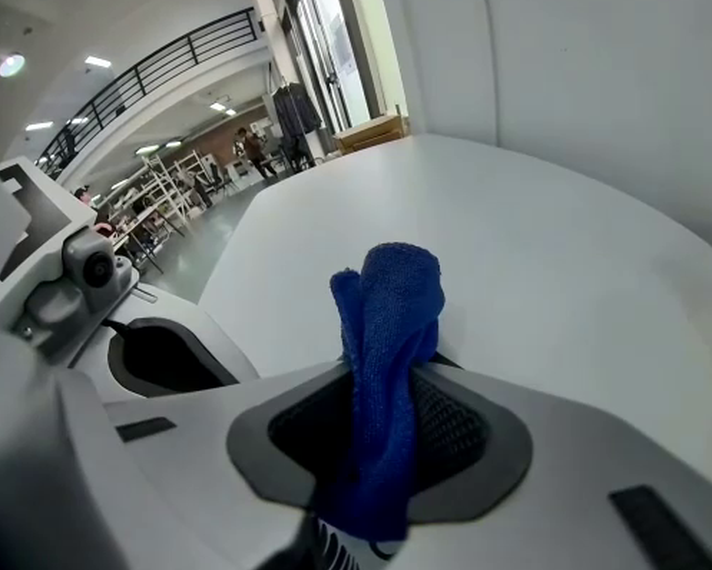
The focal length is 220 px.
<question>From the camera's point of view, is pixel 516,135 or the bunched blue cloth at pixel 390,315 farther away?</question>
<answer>Pixel 516,135 sits farther back.</answer>
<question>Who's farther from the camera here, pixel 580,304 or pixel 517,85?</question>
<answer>Pixel 517,85 is the farther one.</answer>
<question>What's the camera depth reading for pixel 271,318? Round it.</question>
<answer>It's 20 cm away.</answer>
